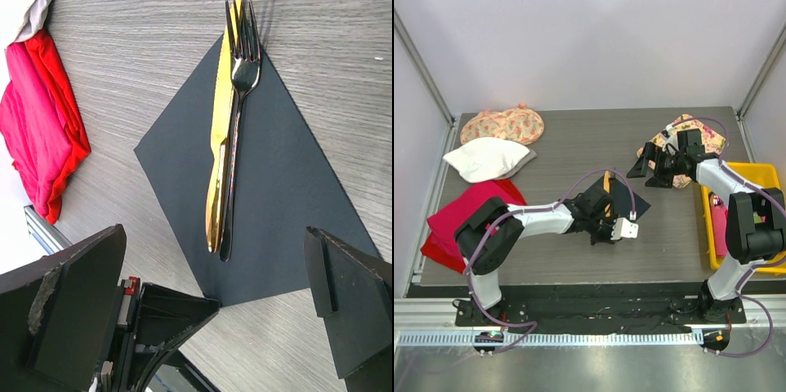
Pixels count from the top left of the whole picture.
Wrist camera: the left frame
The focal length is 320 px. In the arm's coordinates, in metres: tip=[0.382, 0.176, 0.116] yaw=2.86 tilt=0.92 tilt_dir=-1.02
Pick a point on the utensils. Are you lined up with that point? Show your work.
Utensils: pixel (223, 155)
Spot straight below the gripper: (317, 191)
Offset right in the image ≈ -0.083 m
Offset up in the image ≈ 0.013 m
Image right, in the arm's axes = (cos(yaw), sin(yaw)) = (cos(2.86), sin(2.86)) = (-0.961, 0.278)
Image up, in the arm's axes = (-sin(yaw), cos(yaw)) = (-0.278, -0.961)
Move = offset right × image right + offset up × image up = -0.083 × (-0.961, 0.278) + 0.013 × (-0.278, -0.961) = (0.076, -0.036) m
New position = tip + move = (0.382, 0.176) + (0.076, -0.036) = (0.458, 0.140) m
Length of the move = √(0.076² + (-0.036)²) = 0.084 m
Lined up (within 0.02 m)? 0.084 ≥ 0.02, so no
